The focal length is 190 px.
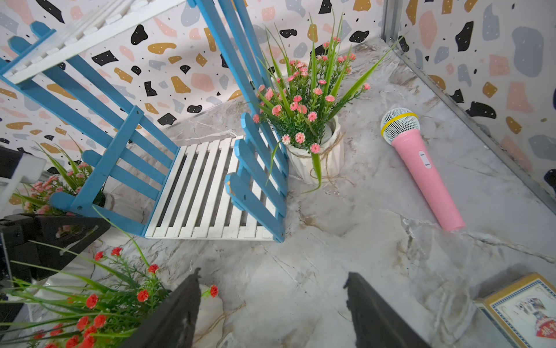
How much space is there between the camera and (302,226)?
30.3 centimetres

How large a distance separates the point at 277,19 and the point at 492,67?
404 millimetres

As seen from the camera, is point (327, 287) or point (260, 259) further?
point (260, 259)

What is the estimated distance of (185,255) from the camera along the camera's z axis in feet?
1.145

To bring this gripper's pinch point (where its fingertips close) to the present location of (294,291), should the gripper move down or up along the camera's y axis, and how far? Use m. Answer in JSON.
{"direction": "down", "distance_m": 0.100}

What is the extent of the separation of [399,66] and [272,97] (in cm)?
33.2

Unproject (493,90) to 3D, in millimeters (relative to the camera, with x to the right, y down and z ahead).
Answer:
(338, -117, 299)

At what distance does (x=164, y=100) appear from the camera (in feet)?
1.854

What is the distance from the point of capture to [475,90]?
12.83 inches

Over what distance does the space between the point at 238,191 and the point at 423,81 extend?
0.402 m

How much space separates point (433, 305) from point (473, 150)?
20.7 cm

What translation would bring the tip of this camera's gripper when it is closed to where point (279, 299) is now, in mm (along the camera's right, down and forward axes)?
(7, 111, 170)

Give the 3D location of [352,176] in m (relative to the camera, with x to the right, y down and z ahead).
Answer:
(0.128, 0.006, 0.317)

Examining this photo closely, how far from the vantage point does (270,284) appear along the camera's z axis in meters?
0.279

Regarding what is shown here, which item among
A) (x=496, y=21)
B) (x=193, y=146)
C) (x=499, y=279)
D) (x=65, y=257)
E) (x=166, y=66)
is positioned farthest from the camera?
(x=166, y=66)

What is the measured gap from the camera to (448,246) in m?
0.233

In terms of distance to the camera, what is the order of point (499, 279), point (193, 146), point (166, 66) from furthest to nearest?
point (166, 66) > point (193, 146) > point (499, 279)

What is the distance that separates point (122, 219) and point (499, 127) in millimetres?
635

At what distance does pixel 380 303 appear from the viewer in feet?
0.237

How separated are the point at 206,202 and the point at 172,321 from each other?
0.322 meters

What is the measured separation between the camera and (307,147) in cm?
23.1

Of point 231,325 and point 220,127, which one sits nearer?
point 231,325

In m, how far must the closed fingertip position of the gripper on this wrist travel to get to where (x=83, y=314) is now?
0.184

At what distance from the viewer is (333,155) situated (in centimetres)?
28.6

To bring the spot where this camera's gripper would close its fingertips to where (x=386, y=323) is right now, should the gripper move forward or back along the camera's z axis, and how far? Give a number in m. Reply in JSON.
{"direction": "back", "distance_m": 0.031}

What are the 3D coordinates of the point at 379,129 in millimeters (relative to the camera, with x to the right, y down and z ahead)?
(187, -71, 345)

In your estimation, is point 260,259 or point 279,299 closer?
point 279,299
